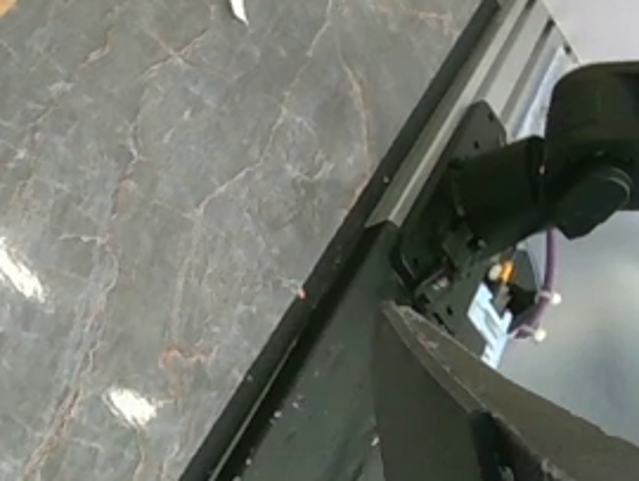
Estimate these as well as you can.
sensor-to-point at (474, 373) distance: 5 in
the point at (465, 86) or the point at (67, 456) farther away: The point at (465, 86)
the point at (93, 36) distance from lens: 17 in
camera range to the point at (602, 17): 34 in
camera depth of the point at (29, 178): 15 in
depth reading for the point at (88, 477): 15 in
